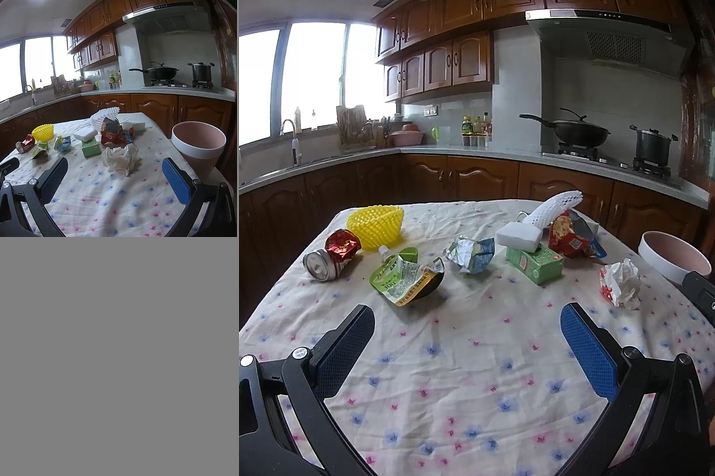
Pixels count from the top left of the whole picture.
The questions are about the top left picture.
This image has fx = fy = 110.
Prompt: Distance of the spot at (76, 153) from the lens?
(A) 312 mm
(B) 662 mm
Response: A

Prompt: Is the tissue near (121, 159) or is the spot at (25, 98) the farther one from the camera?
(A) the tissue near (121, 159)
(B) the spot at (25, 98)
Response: B

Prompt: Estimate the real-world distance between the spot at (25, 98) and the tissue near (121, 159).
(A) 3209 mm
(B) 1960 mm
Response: B

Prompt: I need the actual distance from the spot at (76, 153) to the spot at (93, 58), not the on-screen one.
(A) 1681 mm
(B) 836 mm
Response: A

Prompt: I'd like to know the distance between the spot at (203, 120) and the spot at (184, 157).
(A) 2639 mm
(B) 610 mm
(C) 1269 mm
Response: B

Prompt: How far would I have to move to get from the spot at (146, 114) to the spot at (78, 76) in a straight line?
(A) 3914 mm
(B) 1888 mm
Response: B

